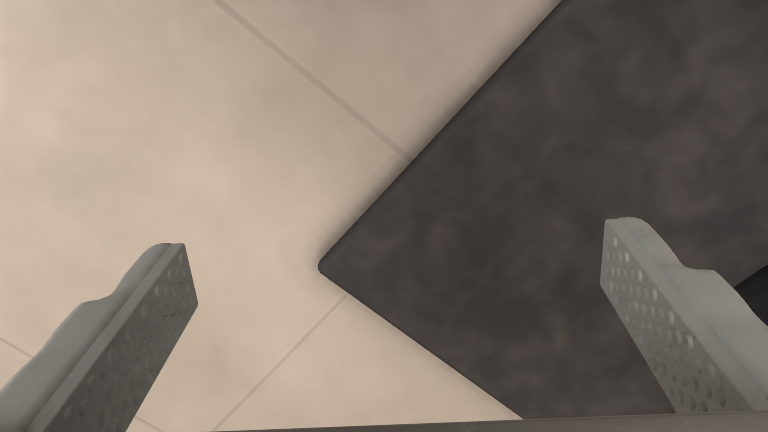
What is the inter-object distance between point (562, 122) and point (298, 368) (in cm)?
38.9

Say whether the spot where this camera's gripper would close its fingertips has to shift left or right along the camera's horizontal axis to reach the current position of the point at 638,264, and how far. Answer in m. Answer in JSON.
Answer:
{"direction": "right", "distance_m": 0.054}

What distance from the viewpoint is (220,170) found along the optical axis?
58.0 cm

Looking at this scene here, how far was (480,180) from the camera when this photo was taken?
0.558 m

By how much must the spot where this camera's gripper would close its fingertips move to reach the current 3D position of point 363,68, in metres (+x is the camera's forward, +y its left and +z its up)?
(0.375, 0.021, 0.145)

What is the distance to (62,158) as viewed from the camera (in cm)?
57.5

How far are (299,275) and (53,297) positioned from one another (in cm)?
26.5

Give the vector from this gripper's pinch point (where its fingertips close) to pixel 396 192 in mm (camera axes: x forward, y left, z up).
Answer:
(400, -9, 35)

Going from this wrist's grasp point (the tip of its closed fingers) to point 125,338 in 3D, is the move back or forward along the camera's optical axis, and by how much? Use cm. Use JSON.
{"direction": "back", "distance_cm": 3.7}

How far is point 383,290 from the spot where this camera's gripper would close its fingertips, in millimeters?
449

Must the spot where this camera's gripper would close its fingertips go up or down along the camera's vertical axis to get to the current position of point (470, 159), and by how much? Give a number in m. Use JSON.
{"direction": "up", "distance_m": 0.064}

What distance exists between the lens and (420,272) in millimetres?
599

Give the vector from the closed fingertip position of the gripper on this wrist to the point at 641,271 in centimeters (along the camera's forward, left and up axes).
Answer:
(-3.1, -5.4, 0.1)

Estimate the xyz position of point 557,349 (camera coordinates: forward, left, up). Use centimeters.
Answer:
(63.8, -18.4, -14.2)

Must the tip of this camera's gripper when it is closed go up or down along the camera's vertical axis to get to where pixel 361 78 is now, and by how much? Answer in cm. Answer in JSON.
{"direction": "up", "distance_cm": 13.7}

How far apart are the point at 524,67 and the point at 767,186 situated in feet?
0.855

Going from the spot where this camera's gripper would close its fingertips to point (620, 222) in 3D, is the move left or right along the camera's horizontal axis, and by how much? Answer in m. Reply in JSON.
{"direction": "right", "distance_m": 0.058}

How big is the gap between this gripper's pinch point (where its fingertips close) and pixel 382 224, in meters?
0.414

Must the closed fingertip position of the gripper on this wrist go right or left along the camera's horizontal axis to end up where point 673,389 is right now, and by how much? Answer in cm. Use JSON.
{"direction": "right", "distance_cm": 5.5}

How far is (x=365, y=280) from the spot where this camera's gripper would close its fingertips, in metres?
0.443
